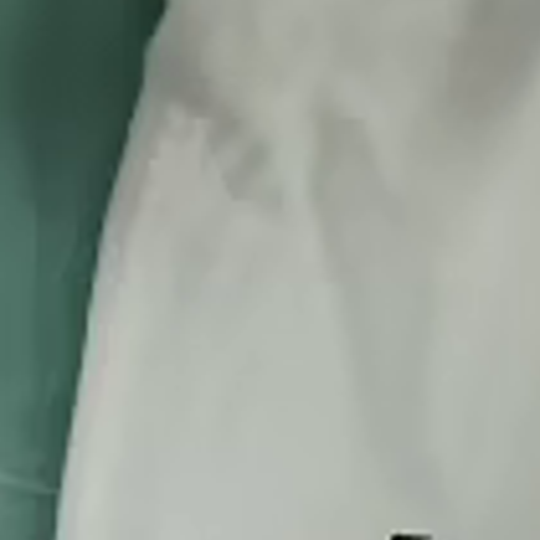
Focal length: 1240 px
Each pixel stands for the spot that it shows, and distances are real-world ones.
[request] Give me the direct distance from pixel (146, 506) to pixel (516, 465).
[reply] 12.1 cm
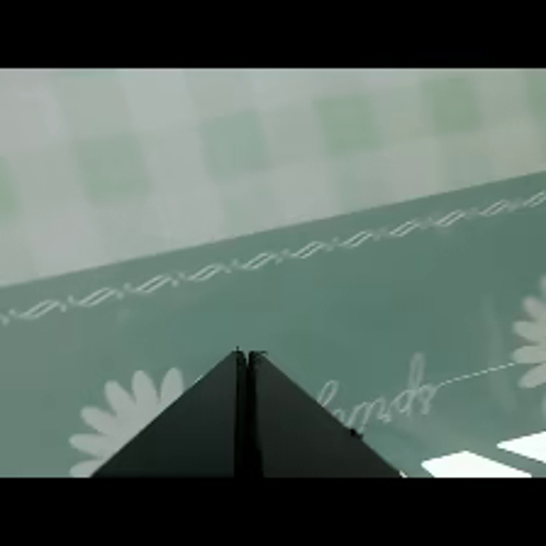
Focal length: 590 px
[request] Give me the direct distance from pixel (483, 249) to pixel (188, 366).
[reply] 21.8 cm
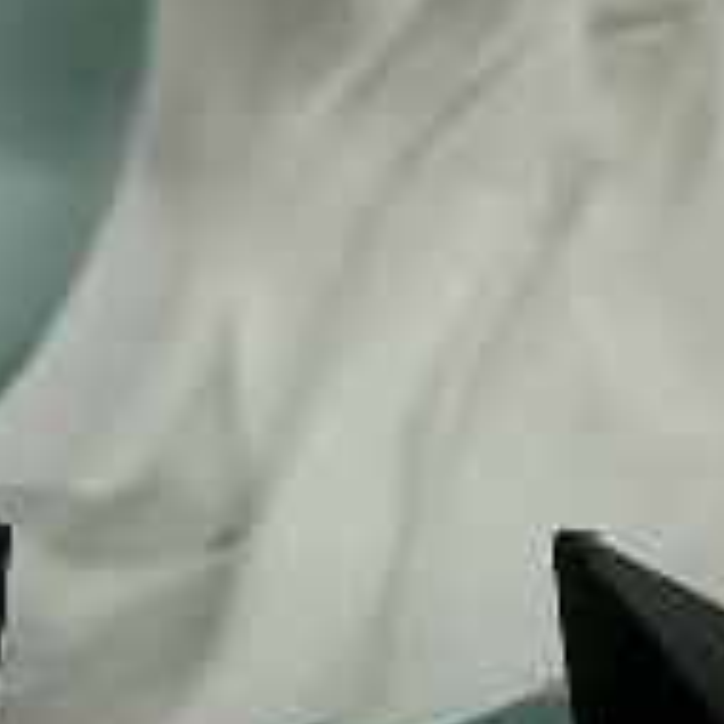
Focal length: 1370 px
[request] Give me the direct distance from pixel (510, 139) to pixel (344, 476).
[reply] 7.2 cm
